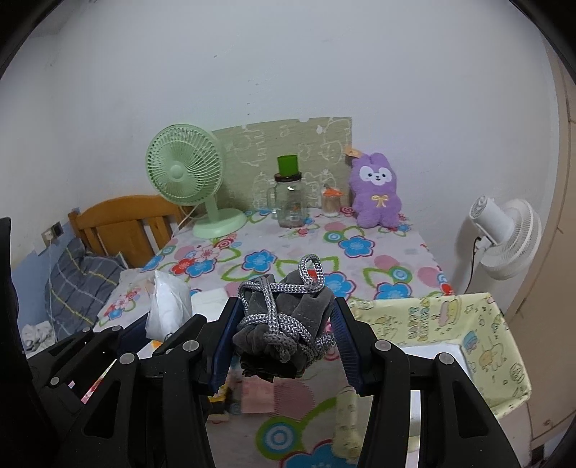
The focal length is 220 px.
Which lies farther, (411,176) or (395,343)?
(411,176)

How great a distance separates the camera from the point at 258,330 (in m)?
0.089

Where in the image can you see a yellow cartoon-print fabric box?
[450,324]

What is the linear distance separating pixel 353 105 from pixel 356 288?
0.508 meters

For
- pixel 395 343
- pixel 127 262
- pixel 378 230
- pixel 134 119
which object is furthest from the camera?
pixel 127 262

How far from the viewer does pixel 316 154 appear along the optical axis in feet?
2.051

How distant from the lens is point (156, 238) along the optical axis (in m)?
0.841

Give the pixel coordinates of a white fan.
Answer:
(504, 234)

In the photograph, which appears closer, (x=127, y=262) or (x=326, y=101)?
(x=326, y=101)

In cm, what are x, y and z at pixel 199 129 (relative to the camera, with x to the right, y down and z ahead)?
(-19.6, -26.6, 42.4)

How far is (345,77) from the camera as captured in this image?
48.0cm

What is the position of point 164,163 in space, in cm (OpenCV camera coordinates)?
(-29.3, -20.0, 45.0)

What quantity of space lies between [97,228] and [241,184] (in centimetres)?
90.2

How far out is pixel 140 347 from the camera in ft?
0.377

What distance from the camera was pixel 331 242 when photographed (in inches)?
20.34

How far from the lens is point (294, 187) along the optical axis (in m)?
0.550

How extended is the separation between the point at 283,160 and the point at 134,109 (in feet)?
2.118

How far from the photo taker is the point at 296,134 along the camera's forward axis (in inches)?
23.65

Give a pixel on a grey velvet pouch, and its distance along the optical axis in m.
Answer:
[309,306], 0.104 m

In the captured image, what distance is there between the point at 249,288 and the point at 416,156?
693 millimetres
